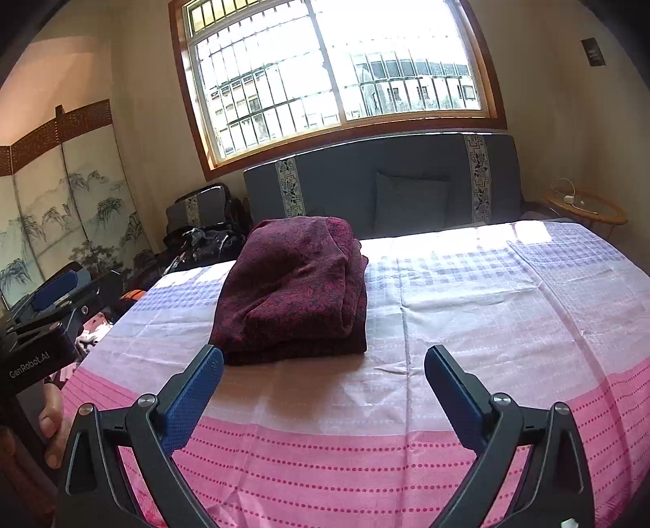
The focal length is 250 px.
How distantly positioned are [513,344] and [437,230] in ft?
3.641

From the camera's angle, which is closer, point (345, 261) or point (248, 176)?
point (345, 261)

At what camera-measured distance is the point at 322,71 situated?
1.290 metres

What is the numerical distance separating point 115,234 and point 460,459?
221.9 centimetres

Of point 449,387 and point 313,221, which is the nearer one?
point 449,387

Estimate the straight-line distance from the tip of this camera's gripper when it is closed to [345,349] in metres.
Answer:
0.179

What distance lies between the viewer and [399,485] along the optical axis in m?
0.145

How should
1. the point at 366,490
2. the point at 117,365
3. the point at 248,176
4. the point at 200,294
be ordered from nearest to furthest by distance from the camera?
the point at 366,490 → the point at 117,365 → the point at 200,294 → the point at 248,176

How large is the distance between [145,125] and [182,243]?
3.621 feet

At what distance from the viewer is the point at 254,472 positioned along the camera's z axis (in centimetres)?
17.8

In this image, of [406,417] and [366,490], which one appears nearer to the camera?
[366,490]

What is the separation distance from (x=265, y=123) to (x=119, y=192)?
1296 millimetres

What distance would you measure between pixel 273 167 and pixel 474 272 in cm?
130.2

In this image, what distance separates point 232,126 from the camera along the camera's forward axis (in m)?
1.581

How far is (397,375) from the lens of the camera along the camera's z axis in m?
0.253

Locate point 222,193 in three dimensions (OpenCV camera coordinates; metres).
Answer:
(-0.677, -0.552, 1.497)

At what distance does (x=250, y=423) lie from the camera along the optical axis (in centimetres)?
23.1

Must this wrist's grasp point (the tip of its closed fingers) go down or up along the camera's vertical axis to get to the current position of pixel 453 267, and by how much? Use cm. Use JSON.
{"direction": "up", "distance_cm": 5.4}

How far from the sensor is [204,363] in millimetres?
93

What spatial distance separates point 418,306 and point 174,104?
2.047m

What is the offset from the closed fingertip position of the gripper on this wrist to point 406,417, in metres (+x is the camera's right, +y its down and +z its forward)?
(0.078, 0.099, 0.076)

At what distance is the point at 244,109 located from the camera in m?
1.514

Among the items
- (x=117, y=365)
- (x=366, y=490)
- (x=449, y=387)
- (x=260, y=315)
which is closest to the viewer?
(x=449, y=387)

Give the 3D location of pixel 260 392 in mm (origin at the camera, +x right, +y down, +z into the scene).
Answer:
(-76, 138, 267)

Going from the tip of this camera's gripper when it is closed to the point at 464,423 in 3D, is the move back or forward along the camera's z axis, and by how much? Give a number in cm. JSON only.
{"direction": "back", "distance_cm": 6.2}

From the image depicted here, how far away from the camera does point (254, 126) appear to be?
1.583m

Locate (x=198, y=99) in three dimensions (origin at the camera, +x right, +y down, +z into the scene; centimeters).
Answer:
(-96.3, -135.7, 138.1)
